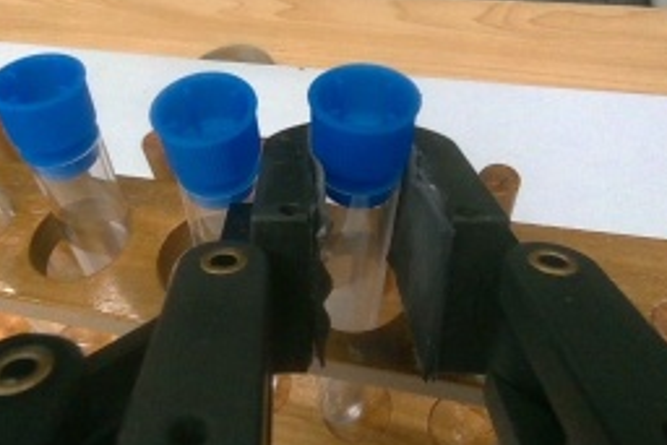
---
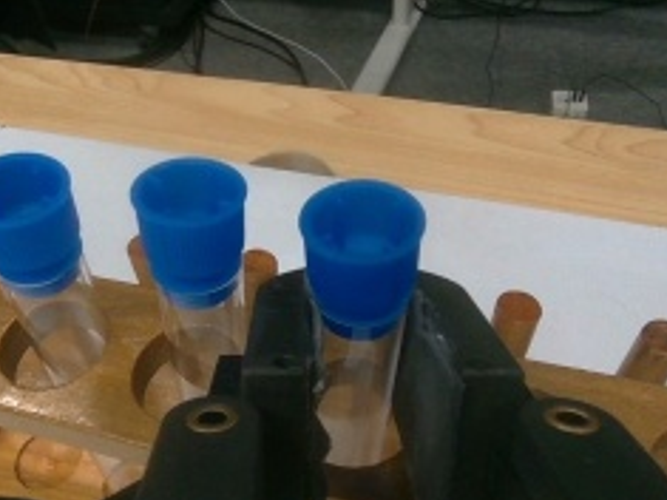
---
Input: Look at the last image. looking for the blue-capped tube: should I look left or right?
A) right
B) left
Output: B)
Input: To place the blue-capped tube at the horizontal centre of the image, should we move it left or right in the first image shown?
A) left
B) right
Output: B)
